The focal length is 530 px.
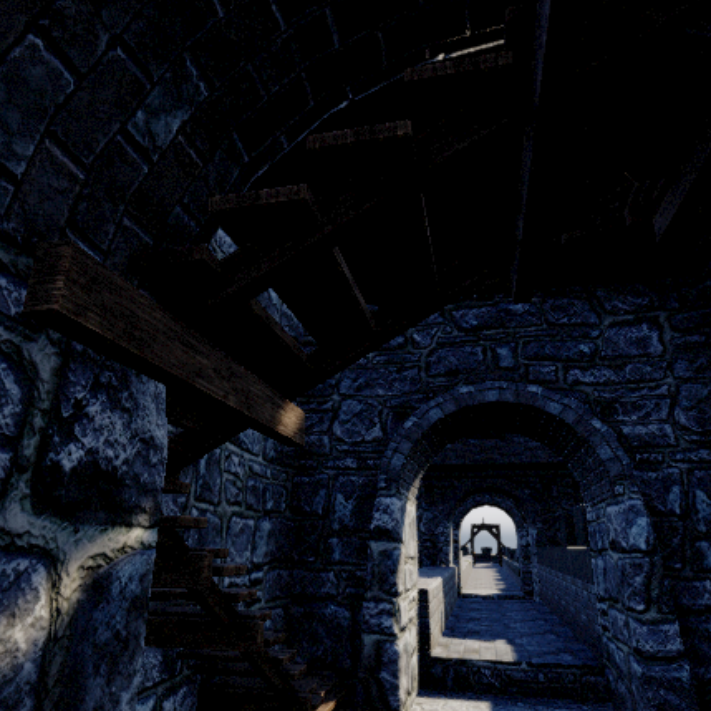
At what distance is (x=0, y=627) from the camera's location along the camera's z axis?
1.23m

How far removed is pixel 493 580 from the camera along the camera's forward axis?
3454 centimetres

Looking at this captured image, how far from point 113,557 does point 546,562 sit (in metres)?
15.5

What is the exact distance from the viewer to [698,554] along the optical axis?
6.41m

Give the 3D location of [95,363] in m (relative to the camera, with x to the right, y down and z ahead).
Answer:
(-0.79, 0.03, 1.60)

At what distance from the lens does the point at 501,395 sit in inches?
295

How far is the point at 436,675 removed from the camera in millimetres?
8349

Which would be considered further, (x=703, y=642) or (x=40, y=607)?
(x=703, y=642)

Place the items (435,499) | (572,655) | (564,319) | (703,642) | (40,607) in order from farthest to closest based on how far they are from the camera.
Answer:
(435,499)
(572,655)
(564,319)
(703,642)
(40,607)

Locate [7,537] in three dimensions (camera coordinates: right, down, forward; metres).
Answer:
(-0.83, 0.44, 1.26)

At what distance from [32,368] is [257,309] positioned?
0.88 m

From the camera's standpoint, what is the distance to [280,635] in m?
4.43

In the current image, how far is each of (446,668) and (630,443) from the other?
4.61 meters

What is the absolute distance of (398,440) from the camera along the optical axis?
7.60 metres

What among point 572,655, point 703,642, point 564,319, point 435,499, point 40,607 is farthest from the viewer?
point 435,499

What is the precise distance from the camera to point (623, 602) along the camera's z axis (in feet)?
21.5

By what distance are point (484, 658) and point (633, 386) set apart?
4.92 meters

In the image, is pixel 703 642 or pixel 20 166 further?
pixel 703 642

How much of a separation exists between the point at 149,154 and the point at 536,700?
29.6 ft

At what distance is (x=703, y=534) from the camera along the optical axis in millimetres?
6473

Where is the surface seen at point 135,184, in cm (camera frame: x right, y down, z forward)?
(-71, -55, 172)

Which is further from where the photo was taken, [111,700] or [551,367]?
[551,367]

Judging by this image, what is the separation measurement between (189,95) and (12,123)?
60 centimetres
